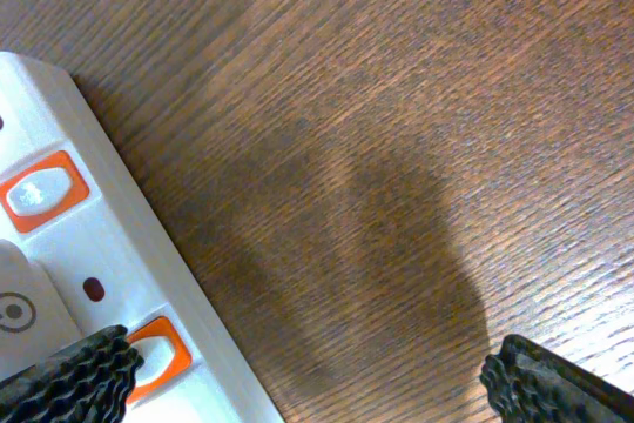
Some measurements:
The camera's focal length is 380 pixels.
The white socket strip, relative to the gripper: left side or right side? I'm going with left.
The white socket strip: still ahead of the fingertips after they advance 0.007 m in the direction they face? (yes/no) Yes.
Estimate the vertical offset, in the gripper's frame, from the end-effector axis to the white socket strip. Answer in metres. Just 0.021 m up.
